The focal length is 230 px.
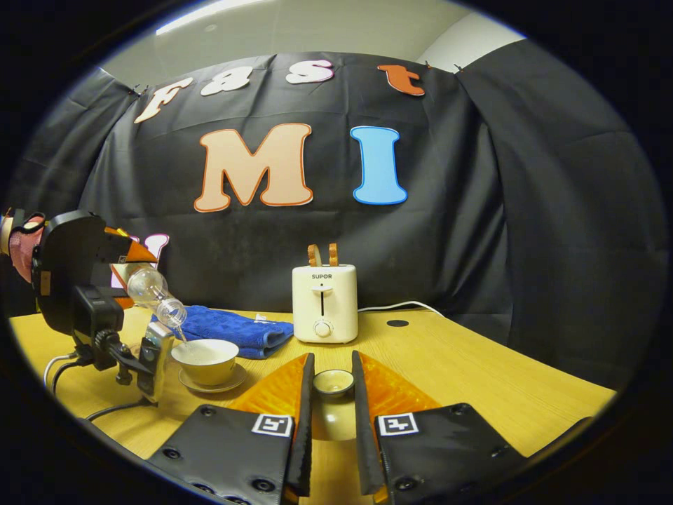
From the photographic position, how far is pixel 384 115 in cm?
68.8

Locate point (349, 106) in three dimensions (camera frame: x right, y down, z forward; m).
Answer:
(0.049, -0.621, 0.684)

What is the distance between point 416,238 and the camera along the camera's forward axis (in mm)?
650

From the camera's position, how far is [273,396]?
3.22 inches

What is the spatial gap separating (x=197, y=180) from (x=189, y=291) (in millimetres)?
449

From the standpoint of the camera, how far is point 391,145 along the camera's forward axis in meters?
0.674

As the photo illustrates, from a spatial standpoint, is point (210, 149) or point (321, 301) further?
point (210, 149)

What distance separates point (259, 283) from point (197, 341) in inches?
17.75

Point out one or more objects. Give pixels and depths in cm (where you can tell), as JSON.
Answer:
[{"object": "wooden table", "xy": [489, 379], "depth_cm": 20.2}, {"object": "tilted water bottle", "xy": [156, 294]}, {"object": "small teacup lid", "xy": [333, 381], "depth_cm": 11.5}, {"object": "toaster", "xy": [322, 301], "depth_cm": 41.7}]

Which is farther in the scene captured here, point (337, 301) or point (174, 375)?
point (337, 301)

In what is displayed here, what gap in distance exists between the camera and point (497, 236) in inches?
22.73

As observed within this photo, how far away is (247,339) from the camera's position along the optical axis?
34.3 cm

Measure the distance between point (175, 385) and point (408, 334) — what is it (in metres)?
0.456

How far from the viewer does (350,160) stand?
0.678 metres

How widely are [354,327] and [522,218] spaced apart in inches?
23.24

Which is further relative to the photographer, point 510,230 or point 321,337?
point 510,230

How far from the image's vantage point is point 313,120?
2.200ft

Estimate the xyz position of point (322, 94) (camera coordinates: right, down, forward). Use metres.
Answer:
(-0.056, -0.709, 0.683)
